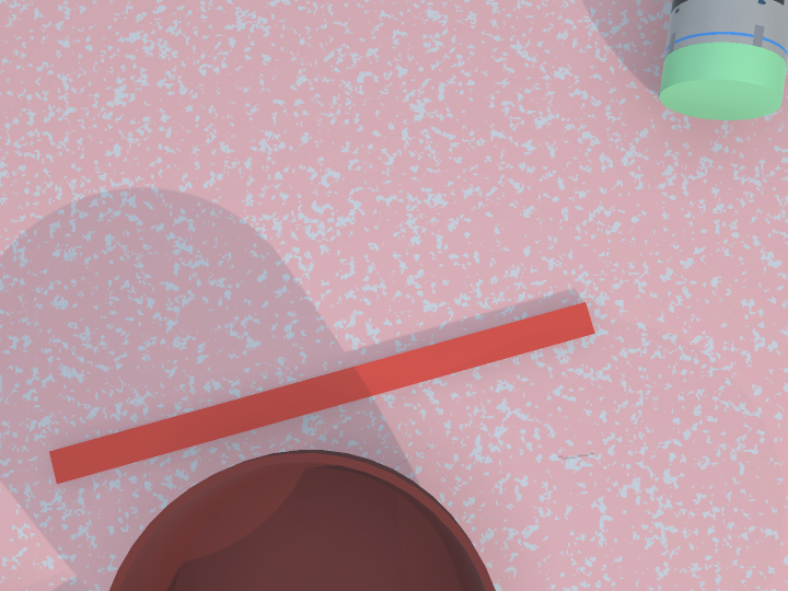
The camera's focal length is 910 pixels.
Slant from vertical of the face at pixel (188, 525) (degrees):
13°
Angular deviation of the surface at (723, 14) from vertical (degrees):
67°
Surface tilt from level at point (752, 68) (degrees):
9°
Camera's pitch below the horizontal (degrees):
84°
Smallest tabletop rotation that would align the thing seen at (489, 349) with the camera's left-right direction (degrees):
16°
